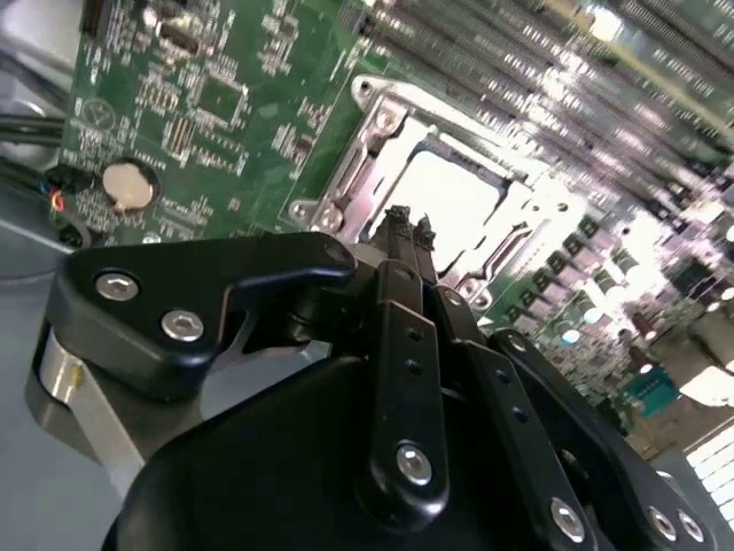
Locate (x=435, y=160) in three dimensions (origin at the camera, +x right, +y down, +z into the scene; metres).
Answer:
(0.026, -0.042, 0.171)

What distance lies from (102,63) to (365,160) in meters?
0.102

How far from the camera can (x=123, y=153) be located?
0.182 metres

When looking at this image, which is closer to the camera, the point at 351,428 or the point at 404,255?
the point at 351,428

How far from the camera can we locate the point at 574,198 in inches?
7.30

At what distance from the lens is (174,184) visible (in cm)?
18.8

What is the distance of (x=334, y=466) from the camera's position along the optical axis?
6.5cm

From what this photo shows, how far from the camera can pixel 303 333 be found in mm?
109

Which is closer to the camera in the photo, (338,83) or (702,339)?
(338,83)

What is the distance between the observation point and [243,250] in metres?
0.097

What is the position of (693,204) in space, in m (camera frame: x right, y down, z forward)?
(0.124, -0.026, 0.170)

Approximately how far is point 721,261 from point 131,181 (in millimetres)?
254

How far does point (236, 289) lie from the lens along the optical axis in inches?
3.41

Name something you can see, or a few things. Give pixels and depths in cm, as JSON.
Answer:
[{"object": "flat silver-grey square cpu", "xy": [459, 201], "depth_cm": 18.0}, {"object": "thin silvery metal cpu cover", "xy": [379, 149], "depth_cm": 17.4}]

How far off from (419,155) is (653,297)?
133 millimetres

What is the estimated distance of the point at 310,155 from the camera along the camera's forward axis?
0.590 feet

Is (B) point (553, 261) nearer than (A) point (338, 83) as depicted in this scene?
No

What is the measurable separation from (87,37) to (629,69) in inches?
7.52
